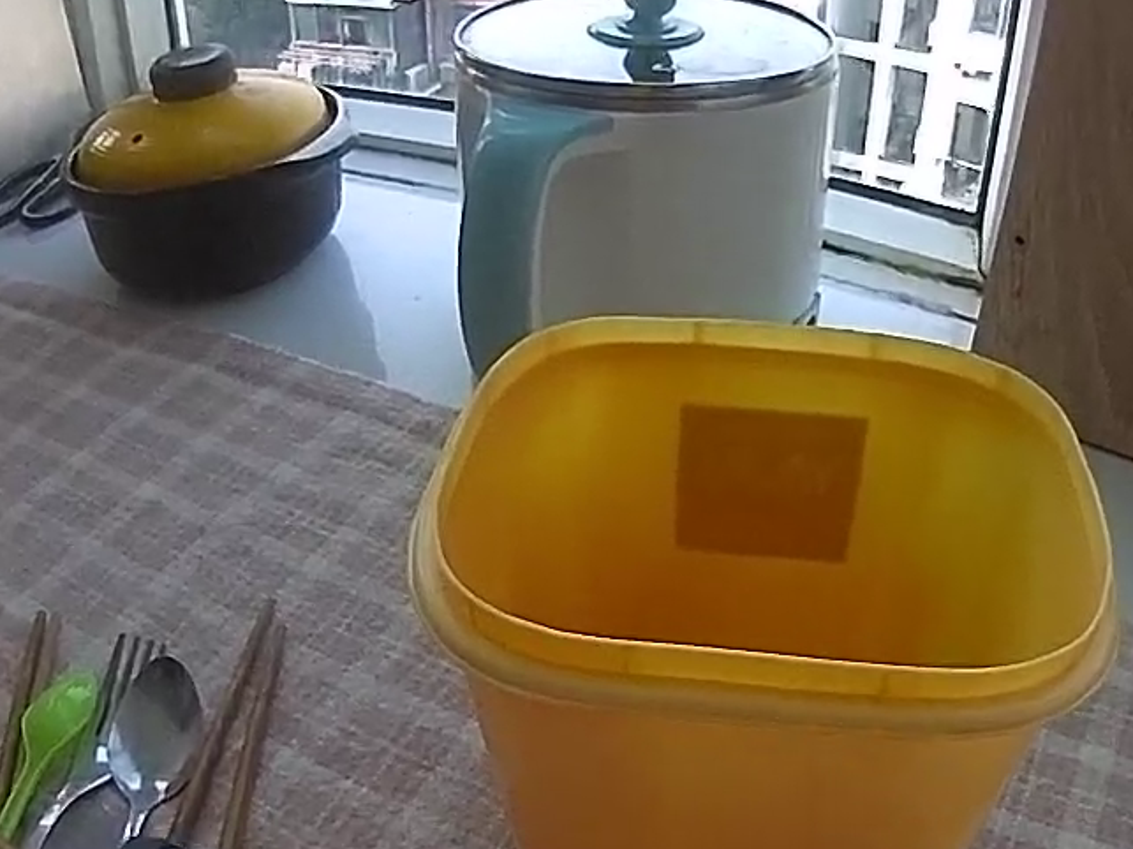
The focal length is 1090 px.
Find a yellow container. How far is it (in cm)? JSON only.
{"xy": [770, 599], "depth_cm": 32.4}
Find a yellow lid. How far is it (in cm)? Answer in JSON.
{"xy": [201, 122], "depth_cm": 51.0}
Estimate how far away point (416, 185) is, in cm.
66.1
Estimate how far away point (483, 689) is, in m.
0.215
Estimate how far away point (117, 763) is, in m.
0.326
